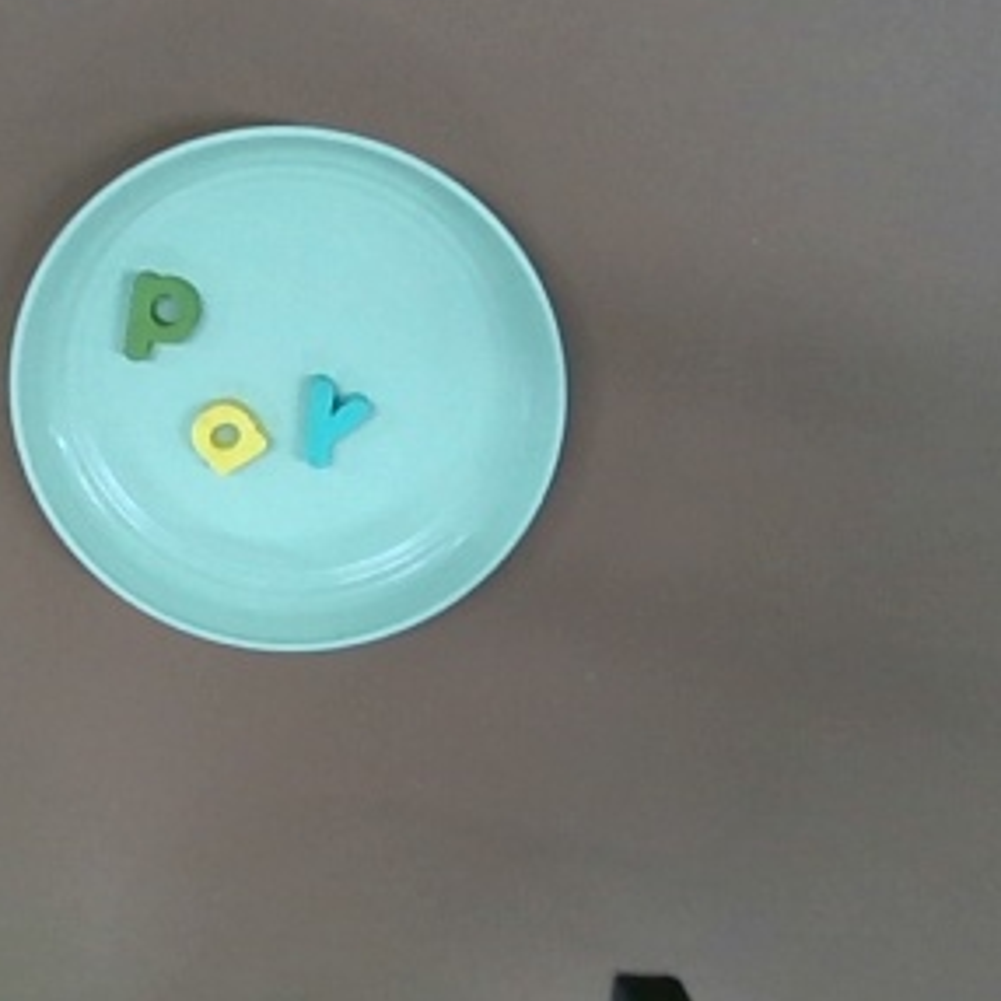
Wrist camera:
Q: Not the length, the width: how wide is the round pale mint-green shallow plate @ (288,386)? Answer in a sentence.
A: The span of the round pale mint-green shallow plate @ (288,386) from edge to edge is 7.8 in.
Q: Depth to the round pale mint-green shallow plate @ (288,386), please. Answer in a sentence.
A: The round pale mint-green shallow plate @ (288,386) is at a depth of 19.8 in.
